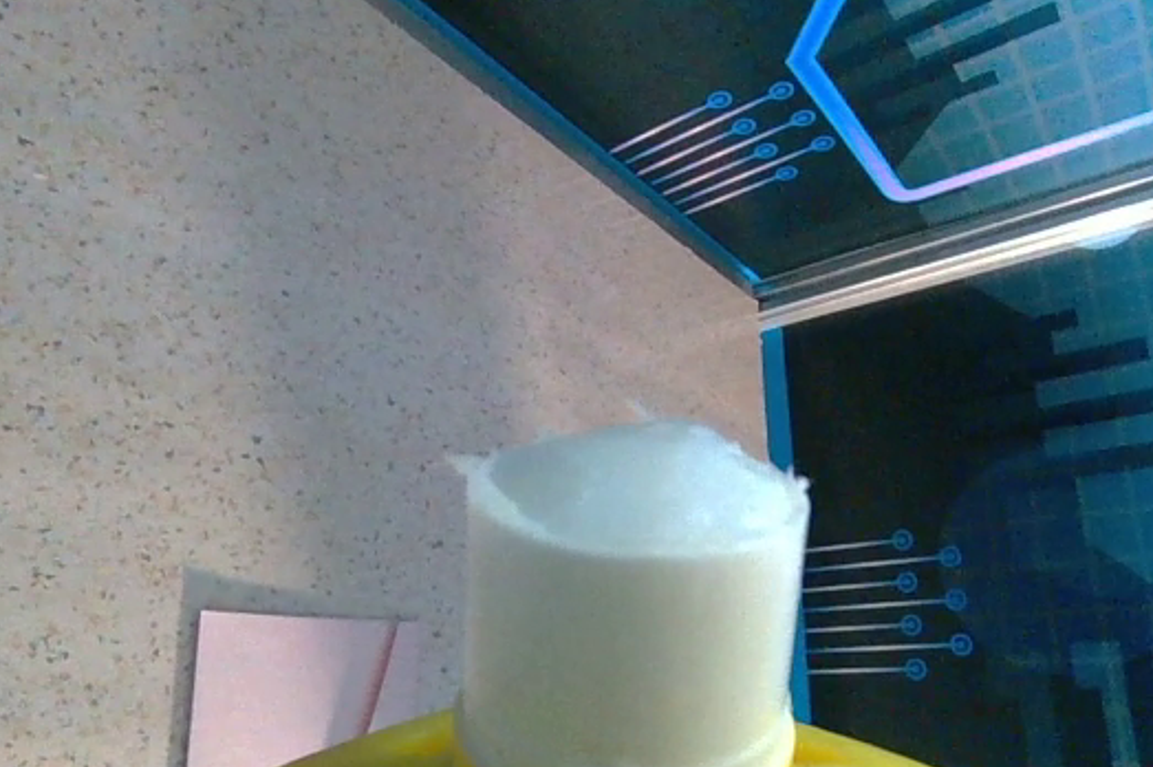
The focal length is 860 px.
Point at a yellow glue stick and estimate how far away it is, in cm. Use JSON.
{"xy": [627, 730], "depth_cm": 5.8}
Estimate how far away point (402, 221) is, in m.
0.449
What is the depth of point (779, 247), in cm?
80.4
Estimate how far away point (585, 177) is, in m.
0.604
